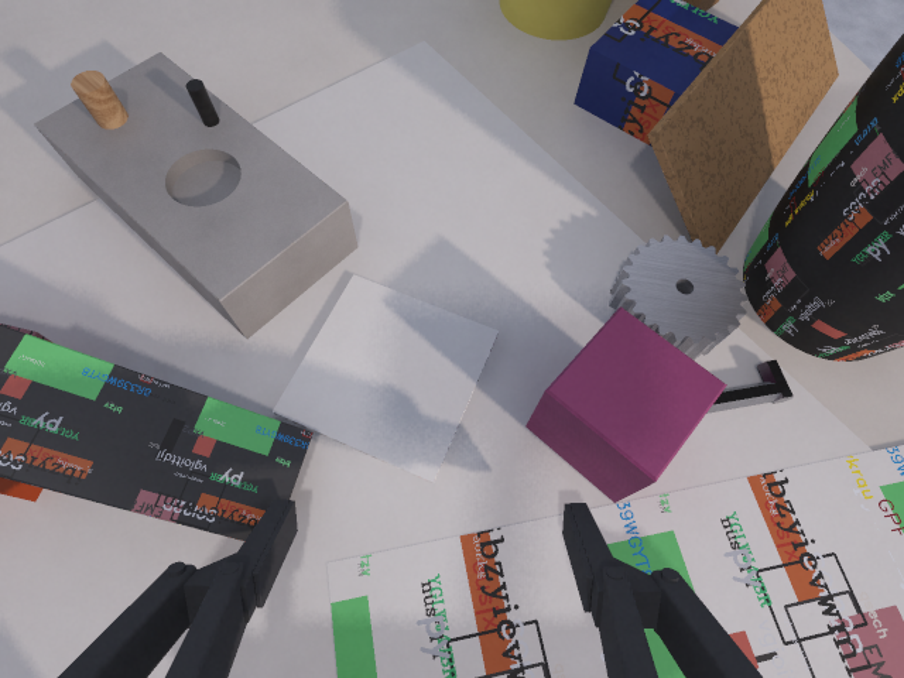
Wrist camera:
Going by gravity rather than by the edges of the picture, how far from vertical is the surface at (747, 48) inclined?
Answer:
45°
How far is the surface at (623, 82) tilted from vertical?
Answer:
0°
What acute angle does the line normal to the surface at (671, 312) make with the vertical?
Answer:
0°
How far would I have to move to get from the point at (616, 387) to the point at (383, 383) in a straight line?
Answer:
0.10 meters
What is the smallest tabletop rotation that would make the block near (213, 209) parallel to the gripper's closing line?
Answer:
41°
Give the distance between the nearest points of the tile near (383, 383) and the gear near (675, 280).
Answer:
0.05 meters
